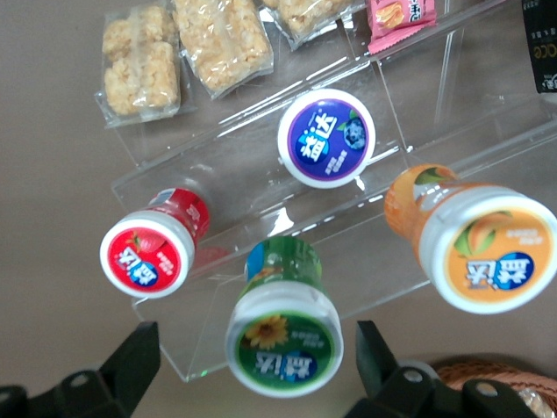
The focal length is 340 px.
the dark-blue-lidded bottle at (326, 139) distance from viewpoint: 18.7 centimeters
3D distance between the green gum at (284, 335) and the orange-lidded bottle at (480, 248): 9.2 centimeters
the orange-lidded bottle at (480, 248) distance from lens: 13.9 centimeters
